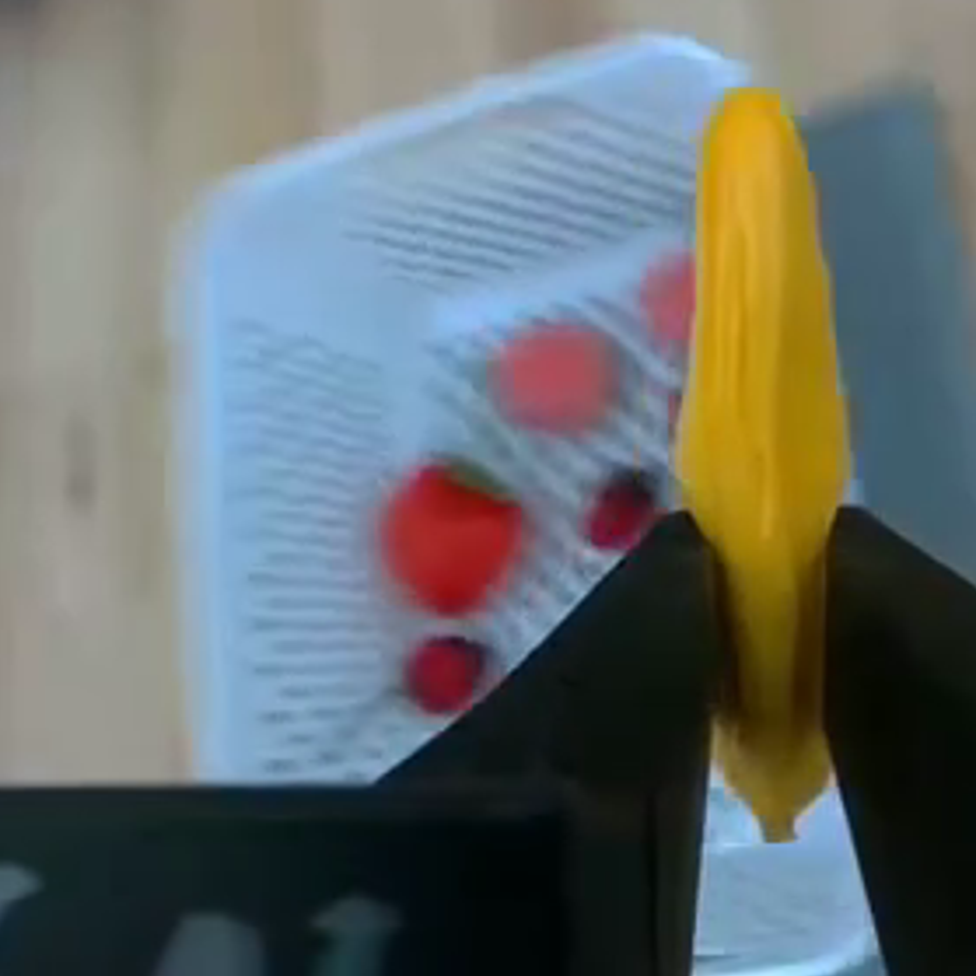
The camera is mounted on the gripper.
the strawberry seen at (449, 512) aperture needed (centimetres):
3.8
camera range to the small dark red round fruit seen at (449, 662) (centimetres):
30.4
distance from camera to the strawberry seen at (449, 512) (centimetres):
29.6
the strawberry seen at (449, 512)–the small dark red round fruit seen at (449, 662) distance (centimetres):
4.2
